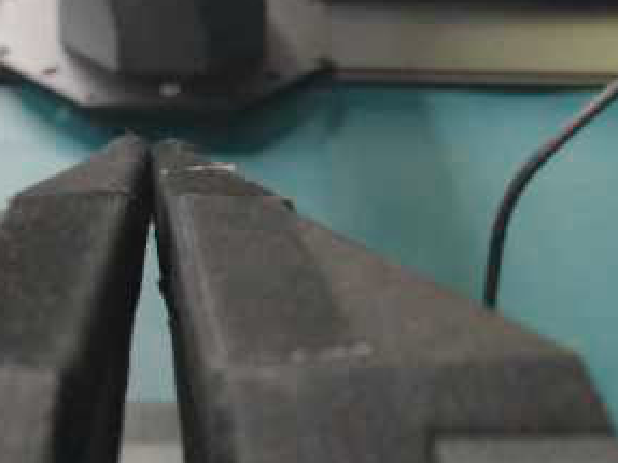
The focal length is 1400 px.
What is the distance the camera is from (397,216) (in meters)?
0.67

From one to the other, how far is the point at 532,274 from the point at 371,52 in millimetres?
220

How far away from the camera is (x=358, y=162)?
0.71 meters

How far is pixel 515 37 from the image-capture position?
0.85 meters

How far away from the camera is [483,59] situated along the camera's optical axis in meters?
0.82

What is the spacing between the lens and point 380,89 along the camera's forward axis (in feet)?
2.55

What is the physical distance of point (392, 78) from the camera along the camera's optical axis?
0.78 meters

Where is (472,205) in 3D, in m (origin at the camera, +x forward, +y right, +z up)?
(0.682, 0.078, 0.013)

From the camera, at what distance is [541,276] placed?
0.65m

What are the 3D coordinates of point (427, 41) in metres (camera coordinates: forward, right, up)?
(0.839, 0.071, 0.113)

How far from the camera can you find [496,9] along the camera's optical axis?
0.89 m

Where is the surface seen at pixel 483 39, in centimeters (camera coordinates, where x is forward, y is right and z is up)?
(84.7, 10.4, 11.5)

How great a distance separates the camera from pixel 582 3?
905mm
